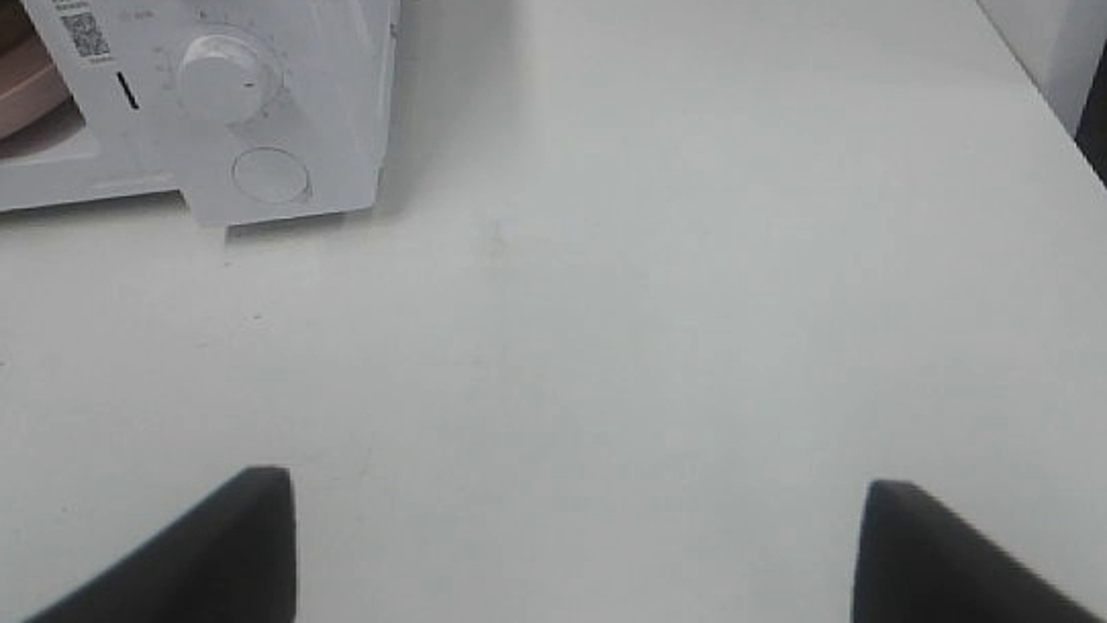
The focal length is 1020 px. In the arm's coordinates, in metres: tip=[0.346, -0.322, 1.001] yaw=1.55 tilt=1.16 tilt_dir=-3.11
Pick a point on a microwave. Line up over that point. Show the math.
Microwave: at (235, 11)
Going straight down, the gripper lands: below the image
Offset right in the image ≈ -0.154 m
Offset up in the image ≈ 0.324 m
Image right, in the arm's axes = (cos(yaw), sin(yaw)) = (cos(1.55), sin(1.55)) = (0.021, 1.000)
Image up, in the arm's axes = (-sin(yaw), cos(yaw)) = (-1.000, 0.021)
Move = offset right × image right + offset up × image up = -0.154 × (0.021, 1.000) + 0.324 × (-1.000, 0.021) = (-0.327, -0.147) m
Goal = tip + move = (0.346, -0.322) + (-0.327, -0.147) = (0.019, -0.469) m
Length of the move = √((-0.327)² + (-0.147)²) = 0.359 m
Lined up already (within 0.02 m)? 0.359 ≥ 0.02, so no
